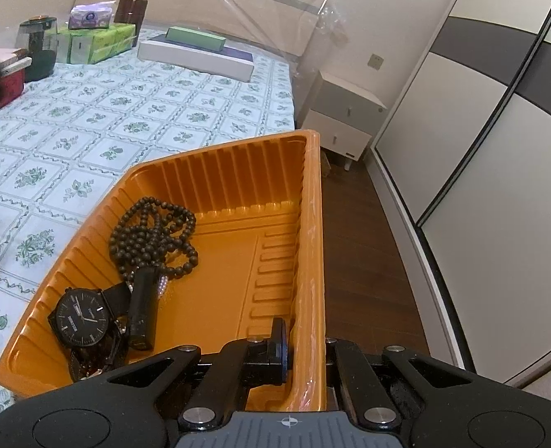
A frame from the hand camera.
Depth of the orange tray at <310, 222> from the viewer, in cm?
The orange tray at <310, 222> appears at a camera distance of 15.1 centimeters.

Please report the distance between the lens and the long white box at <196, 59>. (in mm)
The camera sees the long white box at <196, 59> at a depth of 789 millimeters.

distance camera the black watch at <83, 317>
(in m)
The depth of the black watch at <83, 317> is 0.176 meters.

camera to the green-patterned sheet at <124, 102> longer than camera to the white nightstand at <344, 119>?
no

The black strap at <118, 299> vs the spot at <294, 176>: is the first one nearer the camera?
yes

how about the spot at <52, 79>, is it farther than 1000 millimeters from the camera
no

